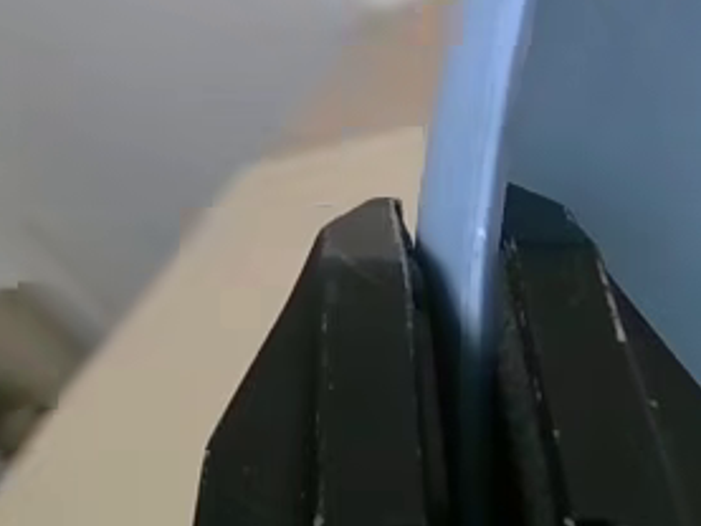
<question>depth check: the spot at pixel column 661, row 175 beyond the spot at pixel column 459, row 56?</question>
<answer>yep</answer>
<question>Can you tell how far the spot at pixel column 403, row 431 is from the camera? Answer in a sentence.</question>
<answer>It's about 2.5 inches away.</answer>
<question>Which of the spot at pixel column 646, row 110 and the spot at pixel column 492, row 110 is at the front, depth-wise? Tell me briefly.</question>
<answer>Closer: the spot at pixel column 492, row 110</answer>
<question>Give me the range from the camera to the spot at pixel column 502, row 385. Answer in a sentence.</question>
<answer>It's roughly 2.9 inches from the lens.</answer>
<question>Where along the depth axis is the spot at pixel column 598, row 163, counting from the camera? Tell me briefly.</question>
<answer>4.8 inches from the camera.</answer>
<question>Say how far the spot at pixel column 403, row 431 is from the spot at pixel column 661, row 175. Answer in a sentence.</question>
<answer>My estimate is 3.2 inches.</answer>
